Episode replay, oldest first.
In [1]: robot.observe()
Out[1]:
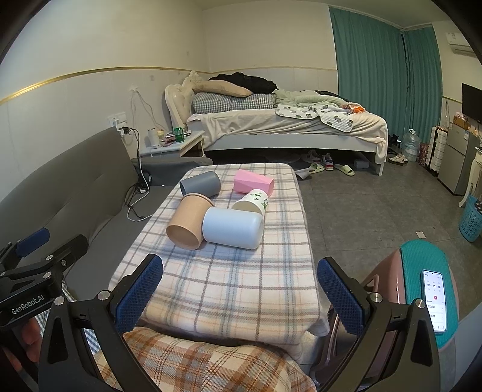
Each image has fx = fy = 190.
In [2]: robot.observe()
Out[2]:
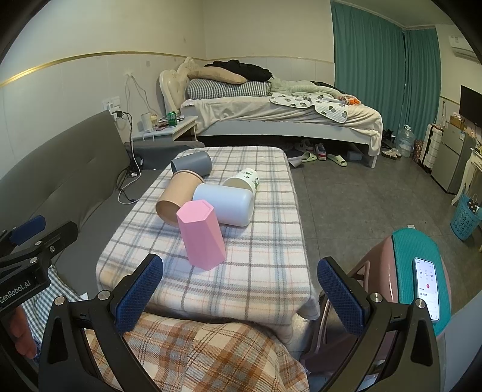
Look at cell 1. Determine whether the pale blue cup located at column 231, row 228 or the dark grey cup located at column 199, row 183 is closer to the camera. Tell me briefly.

Pretty sure it's the pale blue cup.

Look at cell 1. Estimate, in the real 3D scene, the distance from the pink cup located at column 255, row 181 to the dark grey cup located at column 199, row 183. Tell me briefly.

Close to 14.5 centimetres.

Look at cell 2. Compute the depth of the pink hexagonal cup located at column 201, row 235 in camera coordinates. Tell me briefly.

The depth is 24.4 centimetres.

